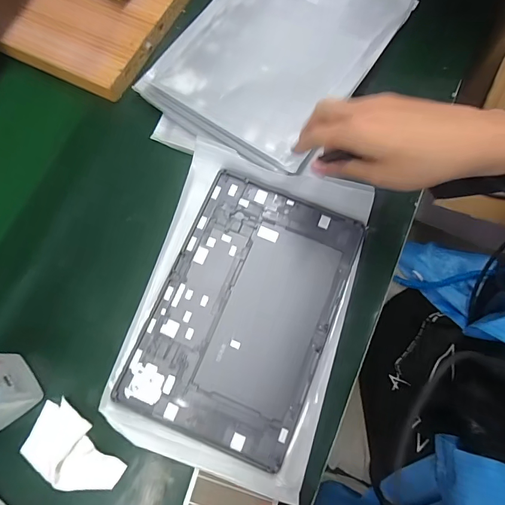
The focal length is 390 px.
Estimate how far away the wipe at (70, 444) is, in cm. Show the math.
Endpoints: (38, 417), (111, 489)
Actual size ≈ 9.2 cm
Size in pixels = √((111 - 38)² + (489 - 417)²) = 103 px
Depth = focal length × actual size / size in pixels = 390 × 9.2 / 103 = 34.8 cm
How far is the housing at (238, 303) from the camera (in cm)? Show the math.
Endpoints: (298, 198), (191, 437)
Actual size ≈ 26.0 cm
Size in pixels = √((298 - 191)² + (437 - 198)²) = 262 px
Depth = focal length × actual size / size in pixels = 390 × 26.0 / 262 = 38.7 cm
